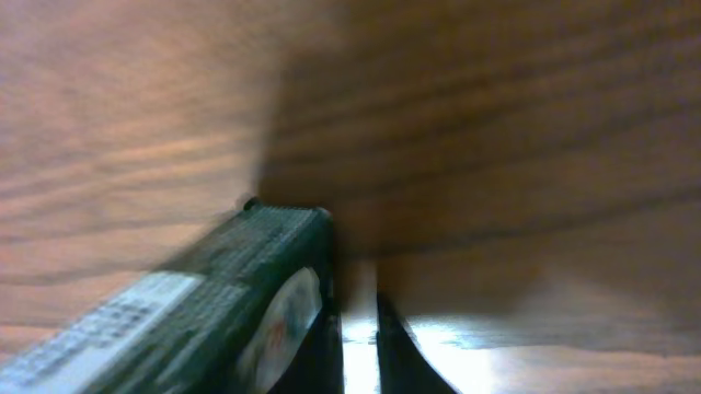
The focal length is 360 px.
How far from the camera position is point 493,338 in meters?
0.094

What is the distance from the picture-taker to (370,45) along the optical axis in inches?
3.19

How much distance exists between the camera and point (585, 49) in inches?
2.83

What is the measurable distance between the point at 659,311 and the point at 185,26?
0.441ft

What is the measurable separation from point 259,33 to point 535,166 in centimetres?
7.2

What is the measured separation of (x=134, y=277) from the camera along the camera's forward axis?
0.387 feet

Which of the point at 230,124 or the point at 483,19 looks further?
the point at 230,124

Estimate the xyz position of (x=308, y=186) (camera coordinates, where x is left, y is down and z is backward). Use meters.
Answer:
(0.010, -0.002, -0.094)

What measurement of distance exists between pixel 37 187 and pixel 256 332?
106mm

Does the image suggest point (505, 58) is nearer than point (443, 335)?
Yes

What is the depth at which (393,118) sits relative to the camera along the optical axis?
8.4cm

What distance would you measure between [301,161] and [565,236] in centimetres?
6.6

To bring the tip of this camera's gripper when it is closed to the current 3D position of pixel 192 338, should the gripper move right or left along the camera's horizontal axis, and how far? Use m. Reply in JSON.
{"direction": "left", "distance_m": 0.024}

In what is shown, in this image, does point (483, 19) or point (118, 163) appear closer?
point (483, 19)

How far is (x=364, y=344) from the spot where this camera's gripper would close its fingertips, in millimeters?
13

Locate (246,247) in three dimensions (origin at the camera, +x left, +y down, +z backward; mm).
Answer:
(22, 11, -77)

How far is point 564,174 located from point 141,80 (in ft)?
0.361

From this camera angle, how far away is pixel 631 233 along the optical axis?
0.079 m

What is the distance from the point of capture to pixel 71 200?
0.377ft

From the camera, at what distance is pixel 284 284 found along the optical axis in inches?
2.83

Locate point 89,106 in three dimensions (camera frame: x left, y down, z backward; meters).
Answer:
(0.076, -0.026, -0.103)

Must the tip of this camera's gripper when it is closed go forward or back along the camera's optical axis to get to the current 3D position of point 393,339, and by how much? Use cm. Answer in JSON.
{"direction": "back", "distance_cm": 2.5}

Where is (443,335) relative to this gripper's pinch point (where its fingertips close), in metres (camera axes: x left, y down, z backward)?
(-0.026, 0.003, -0.002)

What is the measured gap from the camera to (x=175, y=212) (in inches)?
4.20
